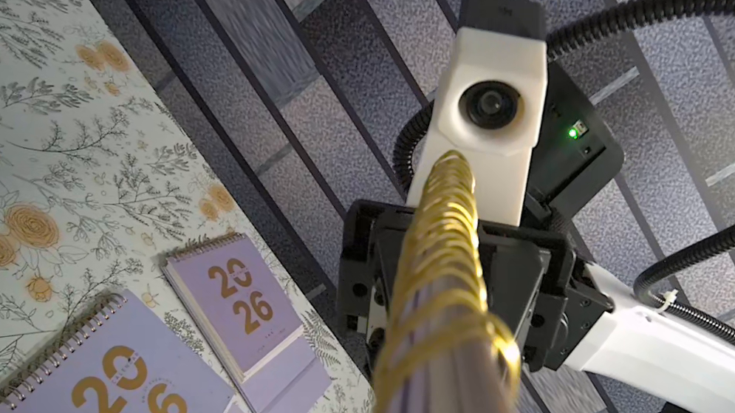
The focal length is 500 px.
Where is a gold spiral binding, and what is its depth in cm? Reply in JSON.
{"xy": [117, 301], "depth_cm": 42.7}
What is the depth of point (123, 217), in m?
0.496
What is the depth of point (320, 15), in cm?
66.4
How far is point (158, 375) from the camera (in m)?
0.428
